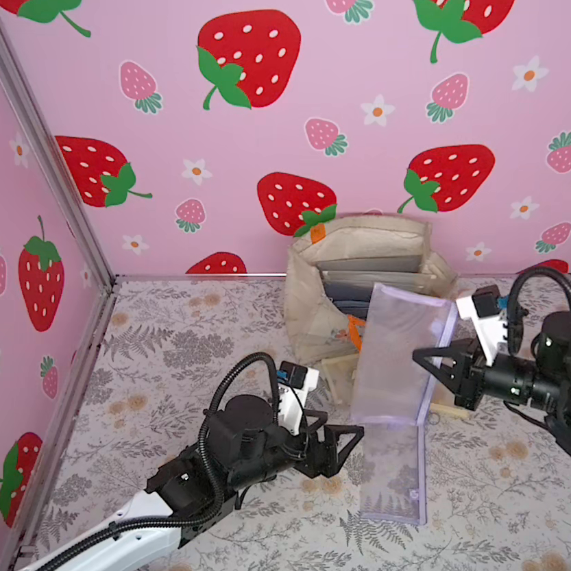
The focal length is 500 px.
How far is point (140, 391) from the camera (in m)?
1.036
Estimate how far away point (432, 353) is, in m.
0.669
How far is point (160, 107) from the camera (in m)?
0.950
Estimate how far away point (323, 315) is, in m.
0.946
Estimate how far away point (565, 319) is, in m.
0.563
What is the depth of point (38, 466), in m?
0.978
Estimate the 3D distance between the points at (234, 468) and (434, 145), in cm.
75.4
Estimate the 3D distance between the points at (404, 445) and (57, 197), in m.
0.873
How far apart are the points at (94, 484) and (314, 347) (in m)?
0.500
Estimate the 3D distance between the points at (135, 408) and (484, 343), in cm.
71.5
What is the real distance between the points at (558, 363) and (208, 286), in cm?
87.1
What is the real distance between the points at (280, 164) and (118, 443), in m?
0.647
